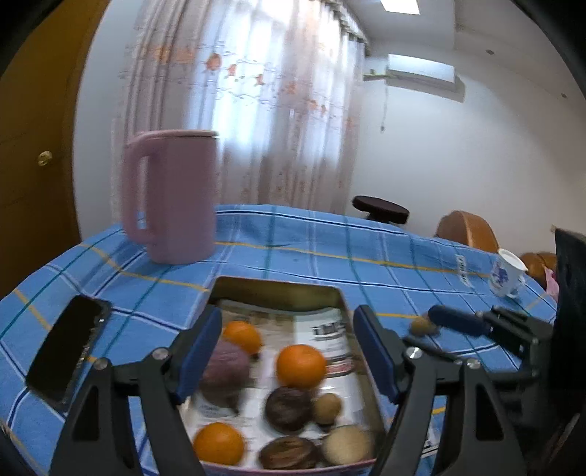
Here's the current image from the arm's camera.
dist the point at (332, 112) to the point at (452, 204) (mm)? 1661 mm
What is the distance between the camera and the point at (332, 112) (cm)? 180.6 cm
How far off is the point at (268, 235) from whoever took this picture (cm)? 44.4 cm
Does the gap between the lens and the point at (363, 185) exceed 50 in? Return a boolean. true
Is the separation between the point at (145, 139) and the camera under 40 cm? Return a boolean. true
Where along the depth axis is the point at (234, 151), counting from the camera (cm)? 114.5 cm
